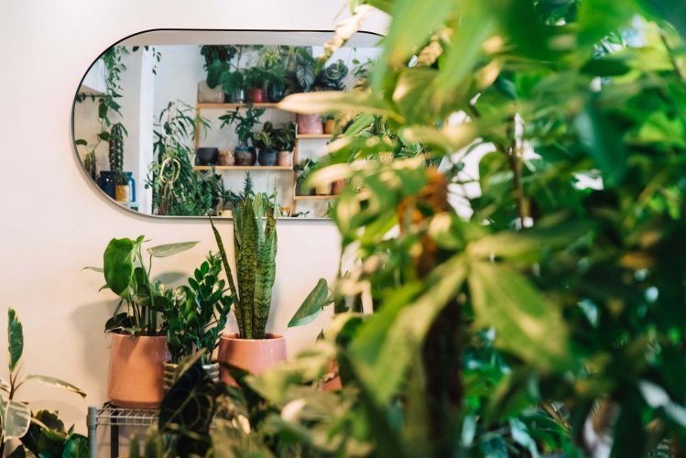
### Depth of the potted plant seen at (251, 287) from the viewer in m? Format: JSON
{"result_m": 2.64}

### How far does the terracotta pot seen at (136, 371) lie from the point of view of this shot in m? Format: JSON
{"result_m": 2.57}

### Can you estimate how wide the terracotta pot seen at (136, 371) actually is in m? Format: JSON
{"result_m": 0.18}

### Roughly how far is the potted plant seen at (251, 287) from the terracotta pot seen at (136, 371) in the actual scene in m? Format: JSON
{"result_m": 0.36}

